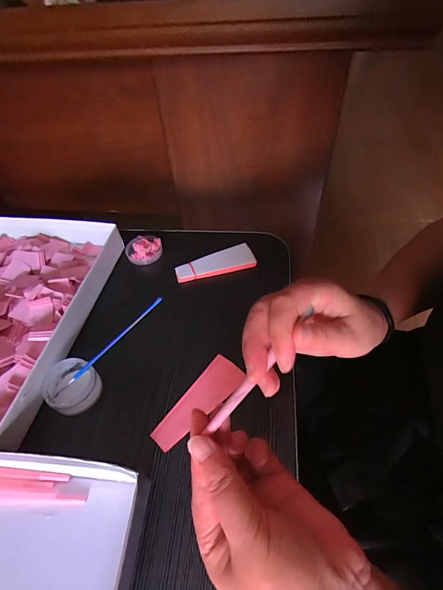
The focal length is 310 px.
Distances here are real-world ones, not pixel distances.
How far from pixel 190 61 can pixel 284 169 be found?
297 mm

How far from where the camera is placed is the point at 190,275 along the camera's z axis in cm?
42.9

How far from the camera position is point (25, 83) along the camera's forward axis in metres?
0.641

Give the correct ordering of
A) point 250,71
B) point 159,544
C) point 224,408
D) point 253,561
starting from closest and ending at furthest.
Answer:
1. point 253,561
2. point 224,408
3. point 159,544
4. point 250,71

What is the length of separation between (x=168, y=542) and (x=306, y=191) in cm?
69.6

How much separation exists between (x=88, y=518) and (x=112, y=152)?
760mm

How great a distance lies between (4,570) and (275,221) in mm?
743

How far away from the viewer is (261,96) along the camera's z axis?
1.750ft

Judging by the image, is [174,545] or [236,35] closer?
[174,545]

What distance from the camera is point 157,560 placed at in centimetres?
24.5

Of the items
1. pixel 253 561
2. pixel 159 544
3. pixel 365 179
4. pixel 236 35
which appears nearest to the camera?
pixel 253 561

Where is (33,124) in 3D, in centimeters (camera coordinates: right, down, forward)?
(-43.1, -39.2, 72.2)

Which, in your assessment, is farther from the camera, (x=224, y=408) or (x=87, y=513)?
(x=87, y=513)

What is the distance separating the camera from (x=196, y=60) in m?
0.452

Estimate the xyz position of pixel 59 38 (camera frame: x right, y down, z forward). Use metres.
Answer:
(-0.221, -0.350, 0.428)

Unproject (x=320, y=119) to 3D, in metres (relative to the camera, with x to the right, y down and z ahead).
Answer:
(0.181, -0.322, 0.577)

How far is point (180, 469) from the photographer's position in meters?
0.285

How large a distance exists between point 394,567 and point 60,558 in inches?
10.31

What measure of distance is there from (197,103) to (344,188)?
122.8 centimetres

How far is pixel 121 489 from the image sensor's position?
27.1cm

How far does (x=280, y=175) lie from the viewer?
69.9 cm

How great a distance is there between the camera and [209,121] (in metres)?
0.601

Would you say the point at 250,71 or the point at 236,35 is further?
the point at 250,71
